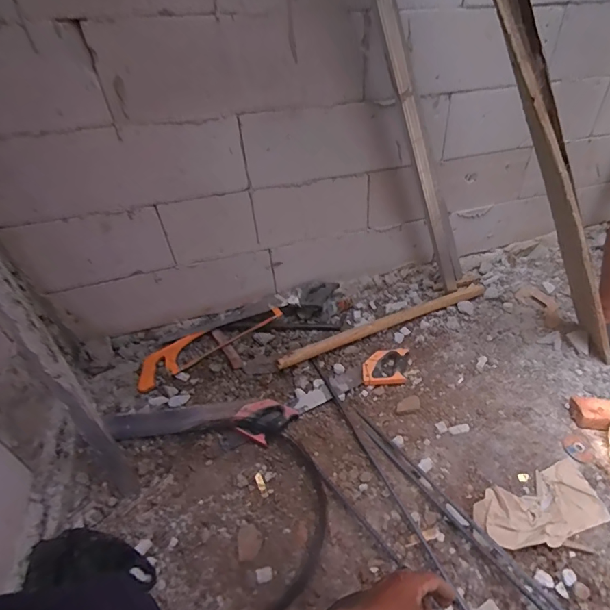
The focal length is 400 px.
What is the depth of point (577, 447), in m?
0.94
